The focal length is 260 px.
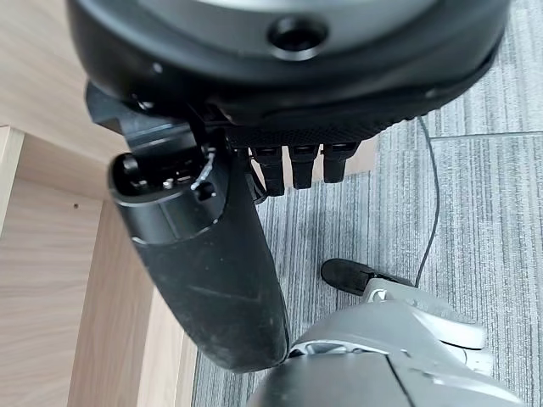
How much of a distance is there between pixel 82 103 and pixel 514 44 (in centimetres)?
83.9

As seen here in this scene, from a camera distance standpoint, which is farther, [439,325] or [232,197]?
[439,325]

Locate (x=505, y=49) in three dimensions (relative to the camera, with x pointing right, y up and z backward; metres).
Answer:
(0.528, 0.364, -0.565)

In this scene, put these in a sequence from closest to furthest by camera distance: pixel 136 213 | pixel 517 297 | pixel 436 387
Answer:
pixel 136 213 < pixel 436 387 < pixel 517 297

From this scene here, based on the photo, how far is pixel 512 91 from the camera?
54.9cm

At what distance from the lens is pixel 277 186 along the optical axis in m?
0.150

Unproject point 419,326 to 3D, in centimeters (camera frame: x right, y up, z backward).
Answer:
(11.8, -8.9, -20.2)

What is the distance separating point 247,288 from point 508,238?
65.1cm

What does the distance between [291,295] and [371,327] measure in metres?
0.461

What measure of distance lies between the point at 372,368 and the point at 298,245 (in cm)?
51.7

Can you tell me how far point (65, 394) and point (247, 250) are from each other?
88.9 centimetres

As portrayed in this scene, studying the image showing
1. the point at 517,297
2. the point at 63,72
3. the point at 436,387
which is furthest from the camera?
the point at 517,297

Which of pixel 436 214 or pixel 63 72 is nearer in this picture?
pixel 63 72

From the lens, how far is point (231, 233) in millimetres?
64

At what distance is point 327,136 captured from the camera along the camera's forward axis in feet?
0.216

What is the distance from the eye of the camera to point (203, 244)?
6.2 centimetres

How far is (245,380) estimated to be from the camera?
60.0 cm

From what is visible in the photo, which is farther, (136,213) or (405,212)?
(405,212)

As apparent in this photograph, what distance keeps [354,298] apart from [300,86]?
0.597m

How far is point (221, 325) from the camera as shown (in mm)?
79

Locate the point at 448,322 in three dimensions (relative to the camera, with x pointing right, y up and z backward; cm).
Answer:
(17.6, -10.9, -25.3)

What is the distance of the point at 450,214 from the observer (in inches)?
21.53

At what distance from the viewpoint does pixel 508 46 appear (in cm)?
56.4
